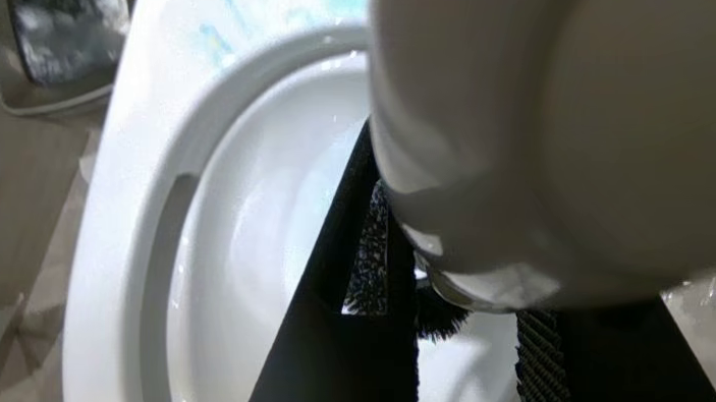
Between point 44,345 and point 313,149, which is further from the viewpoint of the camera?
point 44,345

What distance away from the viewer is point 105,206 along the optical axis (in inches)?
18.37

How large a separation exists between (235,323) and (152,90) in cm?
21.2

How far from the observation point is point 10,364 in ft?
3.136

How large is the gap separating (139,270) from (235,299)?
0.111 m

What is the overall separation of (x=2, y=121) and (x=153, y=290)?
440 mm

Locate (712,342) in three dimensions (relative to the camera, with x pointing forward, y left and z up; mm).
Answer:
(756, -418, -167)

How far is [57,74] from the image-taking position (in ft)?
2.153

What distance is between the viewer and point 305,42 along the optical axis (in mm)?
459

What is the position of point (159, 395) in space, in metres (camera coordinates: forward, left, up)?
(0.507, 0.148, -0.145)

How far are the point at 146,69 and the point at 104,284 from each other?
152mm

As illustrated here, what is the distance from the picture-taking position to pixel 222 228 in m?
0.556

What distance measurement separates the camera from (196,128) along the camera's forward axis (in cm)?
48.1

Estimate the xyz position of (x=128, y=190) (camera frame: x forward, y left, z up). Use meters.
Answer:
(0.464, 0.159, 0.008)

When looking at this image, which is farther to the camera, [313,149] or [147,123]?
[313,149]

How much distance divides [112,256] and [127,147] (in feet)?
0.252

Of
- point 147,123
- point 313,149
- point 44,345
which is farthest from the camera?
point 44,345

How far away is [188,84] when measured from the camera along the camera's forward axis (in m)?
0.459

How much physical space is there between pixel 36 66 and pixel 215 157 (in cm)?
25.7

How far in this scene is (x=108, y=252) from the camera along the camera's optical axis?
0.464 metres

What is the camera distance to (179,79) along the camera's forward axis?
0.461 meters

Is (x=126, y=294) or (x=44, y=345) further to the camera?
(x=44, y=345)

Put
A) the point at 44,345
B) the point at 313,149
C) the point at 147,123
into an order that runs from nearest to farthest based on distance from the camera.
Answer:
1. the point at 147,123
2. the point at 313,149
3. the point at 44,345
